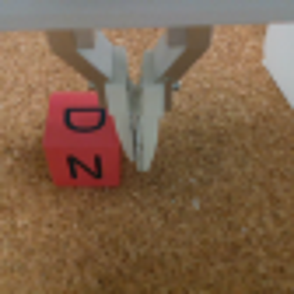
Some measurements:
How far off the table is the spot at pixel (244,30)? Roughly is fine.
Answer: 0 inches
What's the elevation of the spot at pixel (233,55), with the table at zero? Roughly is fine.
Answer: 0 inches
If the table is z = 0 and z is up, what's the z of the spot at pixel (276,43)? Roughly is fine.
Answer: 1 inch
